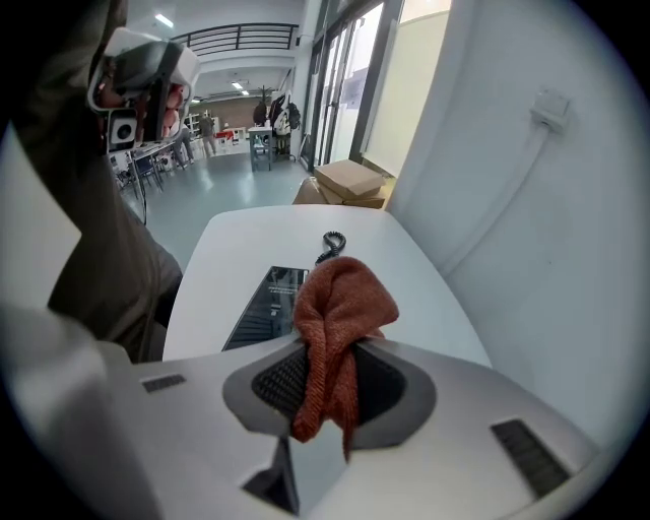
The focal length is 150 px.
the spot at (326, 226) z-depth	41.3 centimeters
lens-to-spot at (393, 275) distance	32.7 centimeters
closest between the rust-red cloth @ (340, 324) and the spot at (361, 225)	The rust-red cloth @ (340, 324)
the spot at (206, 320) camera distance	20.3 centimeters
